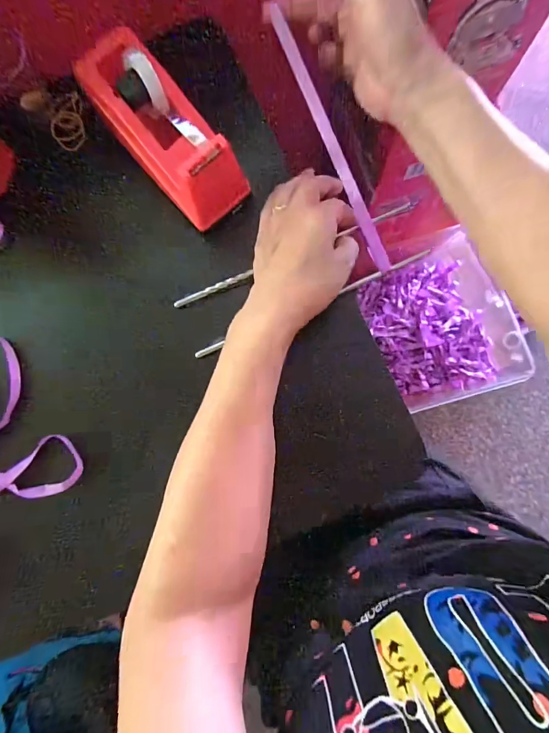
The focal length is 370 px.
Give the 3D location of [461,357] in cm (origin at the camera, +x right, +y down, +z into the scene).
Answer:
(36.8, -1.7, 72.7)

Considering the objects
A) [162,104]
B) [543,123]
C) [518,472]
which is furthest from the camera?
[543,123]

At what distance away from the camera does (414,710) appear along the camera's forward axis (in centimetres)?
21.2

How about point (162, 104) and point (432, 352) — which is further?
point (432, 352)

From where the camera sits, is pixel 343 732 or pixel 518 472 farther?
pixel 518 472

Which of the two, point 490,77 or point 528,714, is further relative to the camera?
point 490,77

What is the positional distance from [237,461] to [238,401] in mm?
42

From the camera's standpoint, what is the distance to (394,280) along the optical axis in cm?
74.2

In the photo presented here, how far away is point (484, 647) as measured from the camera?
20.5 cm

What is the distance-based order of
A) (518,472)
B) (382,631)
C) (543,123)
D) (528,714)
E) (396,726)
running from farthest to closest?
1. (543,123)
2. (518,472)
3. (382,631)
4. (396,726)
5. (528,714)

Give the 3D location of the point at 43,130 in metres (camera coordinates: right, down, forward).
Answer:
(-0.229, -0.234, 0.368)

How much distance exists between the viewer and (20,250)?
0.387 meters

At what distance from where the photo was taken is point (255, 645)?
33.3 cm

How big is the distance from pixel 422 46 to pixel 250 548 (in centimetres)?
36.7

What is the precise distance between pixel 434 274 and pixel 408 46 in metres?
0.580

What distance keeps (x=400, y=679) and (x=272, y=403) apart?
191 millimetres

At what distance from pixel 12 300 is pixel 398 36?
1.333 feet

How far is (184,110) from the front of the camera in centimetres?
30.0

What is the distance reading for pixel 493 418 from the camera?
1038 millimetres

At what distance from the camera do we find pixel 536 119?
1.324 metres

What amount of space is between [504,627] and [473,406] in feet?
3.125

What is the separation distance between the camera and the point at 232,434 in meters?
0.253

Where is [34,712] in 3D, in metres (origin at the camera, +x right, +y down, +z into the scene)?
(-0.424, 0.611, 0.645)
